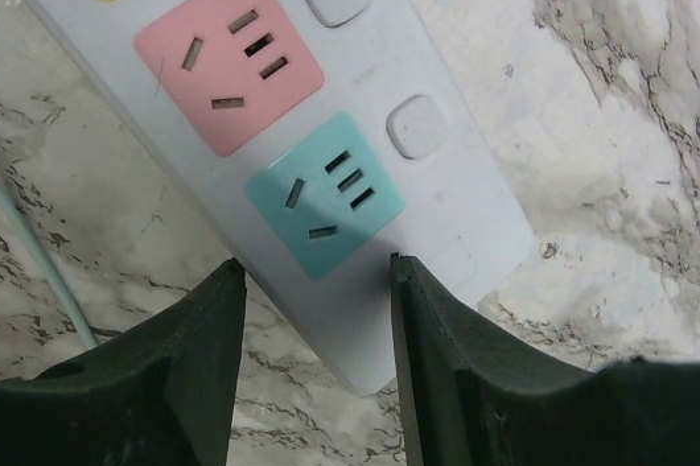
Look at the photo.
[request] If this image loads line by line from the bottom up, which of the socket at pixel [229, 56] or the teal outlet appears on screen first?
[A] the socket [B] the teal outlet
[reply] [B] the teal outlet
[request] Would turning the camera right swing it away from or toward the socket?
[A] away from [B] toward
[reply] [A] away from
